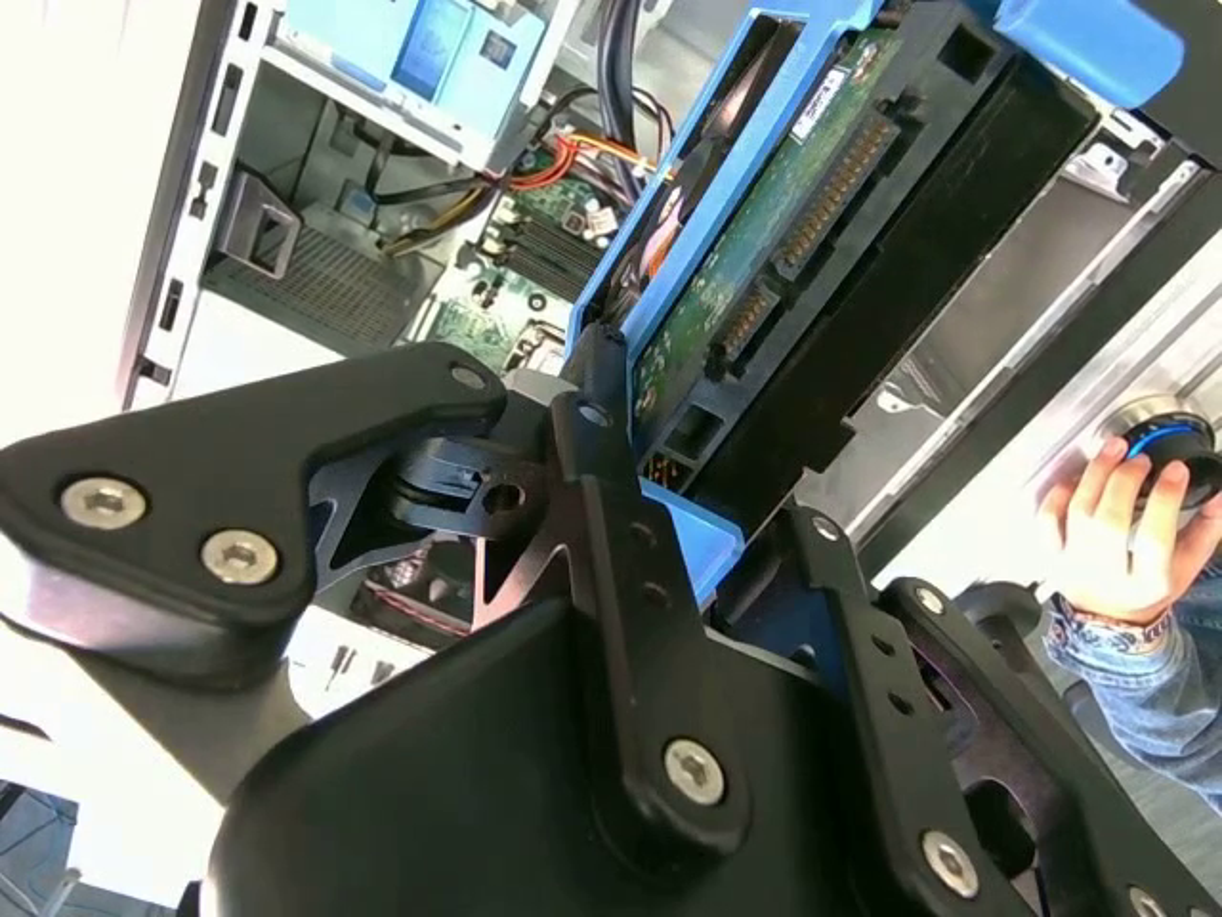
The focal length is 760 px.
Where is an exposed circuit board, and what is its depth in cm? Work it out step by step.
Position in the image: (774, 218)
Endpoints: (650, 421), (900, 39)
Size in the image = √((900 - 650)² + (421 - 39)²) = 457 px
True size ≈ 6.9 cm
Distance from the camera = focal length × true size / size in the image = 760 × 6.9 / 457 = 11.5 cm
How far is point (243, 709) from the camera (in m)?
0.066
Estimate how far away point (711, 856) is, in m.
0.062
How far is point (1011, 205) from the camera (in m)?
0.106
